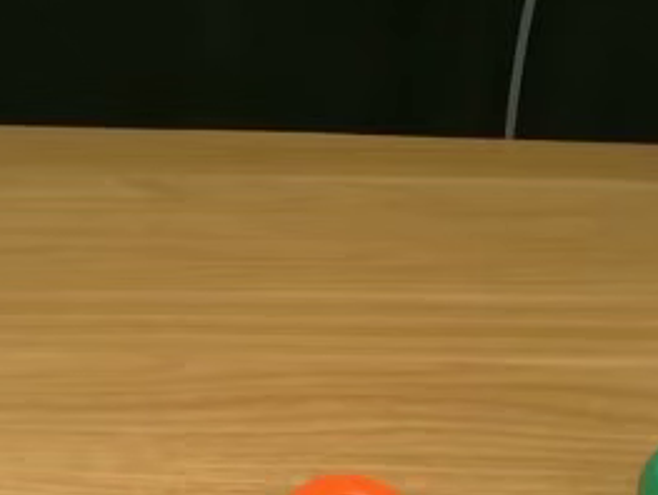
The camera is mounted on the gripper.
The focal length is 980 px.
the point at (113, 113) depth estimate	70.8 cm
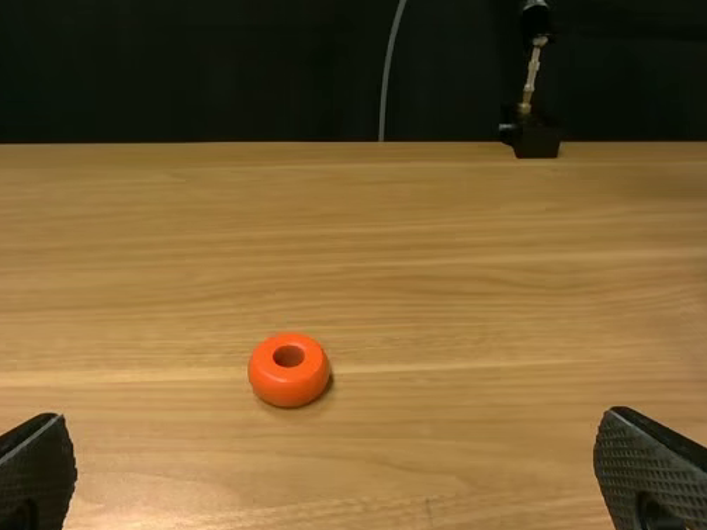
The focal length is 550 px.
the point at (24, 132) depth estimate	65.7 cm
